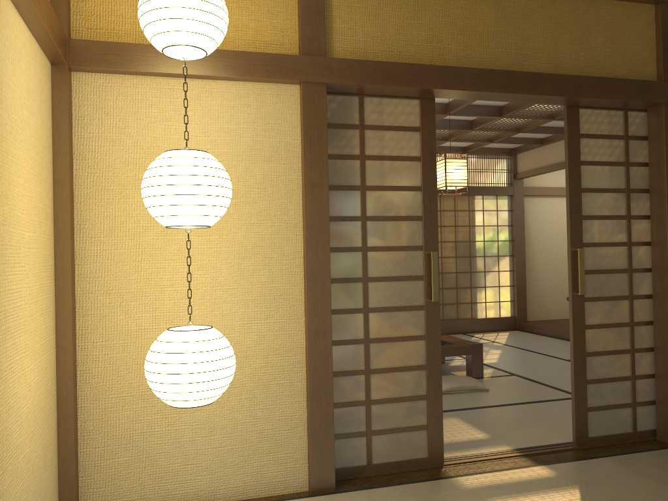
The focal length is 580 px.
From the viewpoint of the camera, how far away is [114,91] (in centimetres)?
293

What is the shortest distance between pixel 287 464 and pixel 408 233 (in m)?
1.49

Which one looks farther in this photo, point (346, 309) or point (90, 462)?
point (346, 309)

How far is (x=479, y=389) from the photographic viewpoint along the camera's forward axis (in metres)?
5.31

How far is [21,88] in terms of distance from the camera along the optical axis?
87.1 inches

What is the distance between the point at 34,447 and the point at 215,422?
0.93 meters

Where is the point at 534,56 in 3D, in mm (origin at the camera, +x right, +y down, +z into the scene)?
(1244, -1204, 3588)

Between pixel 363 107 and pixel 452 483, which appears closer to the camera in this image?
pixel 452 483

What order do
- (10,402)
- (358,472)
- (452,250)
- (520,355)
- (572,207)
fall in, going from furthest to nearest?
(452,250) → (520,355) → (572,207) → (358,472) → (10,402)

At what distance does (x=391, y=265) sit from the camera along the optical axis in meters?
3.45

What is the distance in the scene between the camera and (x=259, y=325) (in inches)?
122

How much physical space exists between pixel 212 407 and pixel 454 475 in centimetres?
144

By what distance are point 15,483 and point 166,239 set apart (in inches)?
52.1

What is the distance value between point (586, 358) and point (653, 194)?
1192mm

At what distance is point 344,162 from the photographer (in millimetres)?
3387

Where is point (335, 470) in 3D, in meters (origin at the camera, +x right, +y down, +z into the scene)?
(0.01, 1.26, 3.33)

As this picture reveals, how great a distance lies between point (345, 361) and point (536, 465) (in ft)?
4.27

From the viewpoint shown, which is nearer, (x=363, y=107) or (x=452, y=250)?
(x=363, y=107)

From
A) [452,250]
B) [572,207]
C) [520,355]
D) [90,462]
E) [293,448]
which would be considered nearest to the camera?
[90,462]

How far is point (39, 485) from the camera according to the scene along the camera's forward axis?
2.38 metres

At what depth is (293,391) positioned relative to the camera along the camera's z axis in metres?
3.15

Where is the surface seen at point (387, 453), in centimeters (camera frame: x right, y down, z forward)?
(31, 120, 343)

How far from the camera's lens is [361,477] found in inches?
131
